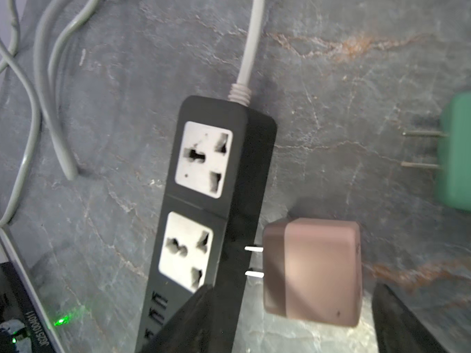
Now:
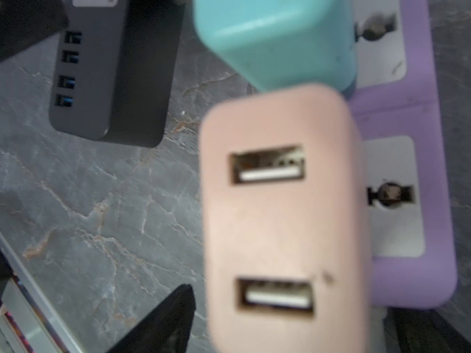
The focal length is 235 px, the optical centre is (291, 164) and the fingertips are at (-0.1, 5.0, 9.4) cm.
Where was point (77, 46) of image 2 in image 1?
[162, 310]
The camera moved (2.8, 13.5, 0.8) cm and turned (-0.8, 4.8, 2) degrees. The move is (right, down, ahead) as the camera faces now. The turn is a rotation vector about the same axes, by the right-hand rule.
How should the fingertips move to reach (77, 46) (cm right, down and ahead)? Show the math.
Same point in image 1: (162, 310)
Lens distortion: small
Without the rotation = (162, 310) rotated by (0.8, -4.8, -2) degrees = (142, 318)
Parallax in y = 318 − 46 = 272 px
Pixels from centre = 318 − 164 = 154 px
Depth = (focal length × move down − pixels from centre × move ahead) / parallax = (235 × 13.5 − 154 × 0.8) / 272 = (3172.5 − 123.2) / 272 = 3049.3 / 272 = 11.2 cm
Right of the camera ≈ -10.3 cm
Down from the camera ≈ -5.3 cm
From the fingertips = (right, down, depth) − fingertips = (-10.3, -5.3, 11.2) − (-0.1, 5.0, 9.4) = (-10.2, -10.3, 1.8) cm
Between the fingers? no
